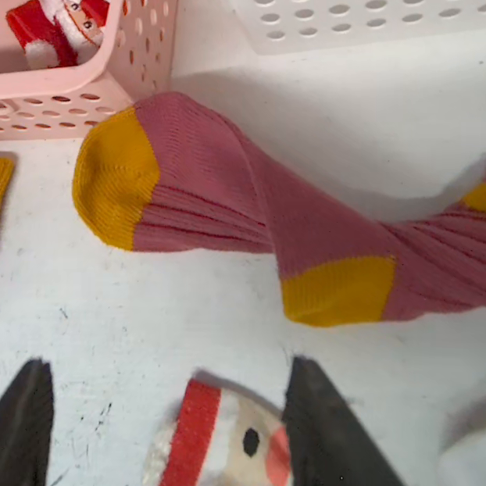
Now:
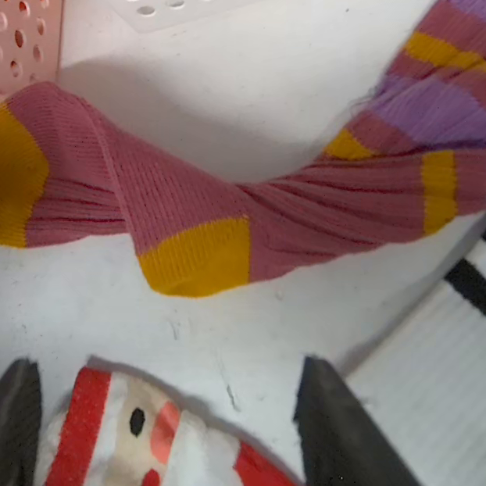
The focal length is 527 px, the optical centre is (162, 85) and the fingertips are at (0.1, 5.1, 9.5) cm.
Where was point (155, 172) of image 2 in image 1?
[302, 200]
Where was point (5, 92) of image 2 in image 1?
[135, 97]
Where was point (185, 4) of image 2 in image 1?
[317, 33]
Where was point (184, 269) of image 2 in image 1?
[319, 299]
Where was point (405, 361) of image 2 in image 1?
out of view
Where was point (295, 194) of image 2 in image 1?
[441, 242]
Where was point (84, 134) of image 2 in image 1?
[220, 151]
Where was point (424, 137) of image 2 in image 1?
out of view
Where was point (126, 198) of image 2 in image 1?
[274, 221]
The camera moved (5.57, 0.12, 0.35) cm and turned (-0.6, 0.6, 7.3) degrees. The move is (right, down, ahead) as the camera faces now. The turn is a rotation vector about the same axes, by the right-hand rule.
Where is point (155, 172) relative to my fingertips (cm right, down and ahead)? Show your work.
Match in image 1: (302, 200)
Lens distortion: small
Without the rotation = (302, 200) rotated by (0.6, -0.6, -7.3) degrees = (309, 176)
Shift in x = 309 - 155 = 154 px
Pixels from centre = 309 - 162 = 147 px
Depth = (focal length * move right - pixels from centre * move ahead) / shift = (527 * 5.57 - 147 * 0.35) / 154 = (2935.39 - 51.45) / 154 = 2883.94 / 154 = 18.7 cm
Right of the camera ≈ -0.3 cm
Down from the camera ≈ 2.9 cm
From the fingertips = (right, down, depth) - fingertips = (-0.3, 2.9, 18.7) - (0.1, 5.1, 9.5) = (-0.4, -2.2, 9.2) cm
Would the fingertips close on that exact spot? no
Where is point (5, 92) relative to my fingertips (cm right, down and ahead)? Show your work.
Match in image 1: (135, 97)
Lens distortion: small
Without the rotation = (135, 97) rotated by (0.6, -0.6, -7.3) degrees = (131, 95)
Shift in x = 131 - 5 = 126 px
Pixels from centre = 131 - 162 = -31 px
Depth = (focal length * move right - pixels from centre * move ahead) / shift = (527 * 5.57 - (-31) * 0.35) / 126 = (2935.39 - (-10.85)) / 126 = 2946.24 / 126 = 23.4 cm
Right of the camera = (x - centre x) * depth / focal length = (5 - 162) * 23.4 / 527 = -7.0 cm
Down from the camera = (y - centre y) * depth / focal length = (92 - 85) * 23.4 / 527 = 0.3 cm
From the fingertips = (right, down, depth) - fingertips = (-7.0, 0.3, 23.4) - (0.1, 5.1, 9.5) = (-7.1, -4.8, 13.9) cm
Would the fingertips close on that exact spot? no
